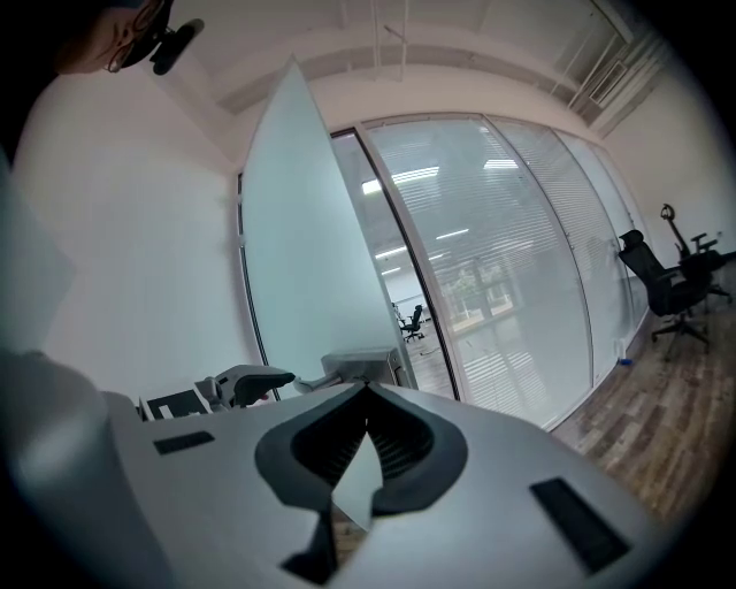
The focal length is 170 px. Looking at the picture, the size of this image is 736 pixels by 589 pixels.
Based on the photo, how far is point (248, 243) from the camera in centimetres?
86.6

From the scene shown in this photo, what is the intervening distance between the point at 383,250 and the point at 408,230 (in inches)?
6.53

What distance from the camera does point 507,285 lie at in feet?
2.567

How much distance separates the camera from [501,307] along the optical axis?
773 mm

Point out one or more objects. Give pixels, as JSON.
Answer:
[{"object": "door", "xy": [299, 264]}]

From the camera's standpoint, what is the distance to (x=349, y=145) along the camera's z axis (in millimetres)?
941

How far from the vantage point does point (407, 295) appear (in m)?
0.808

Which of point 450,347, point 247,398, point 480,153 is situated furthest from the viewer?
point 480,153

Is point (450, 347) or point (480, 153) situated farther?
point (480, 153)

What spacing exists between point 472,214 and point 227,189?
5.150 feet

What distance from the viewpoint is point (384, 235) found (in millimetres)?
846

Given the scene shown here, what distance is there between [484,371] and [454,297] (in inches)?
16.35

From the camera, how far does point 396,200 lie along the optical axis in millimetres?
858

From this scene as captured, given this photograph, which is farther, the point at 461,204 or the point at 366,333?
the point at 461,204

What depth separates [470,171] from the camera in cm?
86.5

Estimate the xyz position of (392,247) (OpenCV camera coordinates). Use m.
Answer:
(0.119, -0.240, 0.837)

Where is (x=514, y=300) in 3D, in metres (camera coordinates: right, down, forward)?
(0.787, 0.025, 0.772)

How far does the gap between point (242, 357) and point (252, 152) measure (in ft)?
3.891
